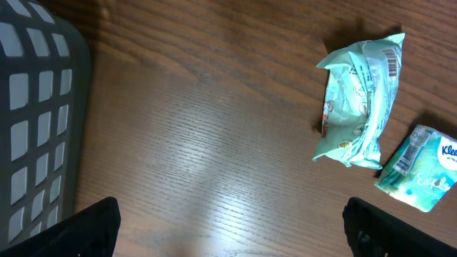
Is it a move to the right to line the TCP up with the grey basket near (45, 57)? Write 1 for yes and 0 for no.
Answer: 0
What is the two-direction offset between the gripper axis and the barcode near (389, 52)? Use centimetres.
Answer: Right by 13.3 centimetres / up by 4.5 centimetres
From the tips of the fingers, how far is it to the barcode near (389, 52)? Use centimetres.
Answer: About 19.0 centimetres
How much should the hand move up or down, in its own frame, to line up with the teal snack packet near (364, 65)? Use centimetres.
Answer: Up by 3.7 centimetres
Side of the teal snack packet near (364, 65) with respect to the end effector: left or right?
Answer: Right
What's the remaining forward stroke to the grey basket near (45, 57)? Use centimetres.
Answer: About 9.4 centimetres
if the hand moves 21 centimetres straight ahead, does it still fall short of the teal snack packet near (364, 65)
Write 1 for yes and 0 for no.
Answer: 0
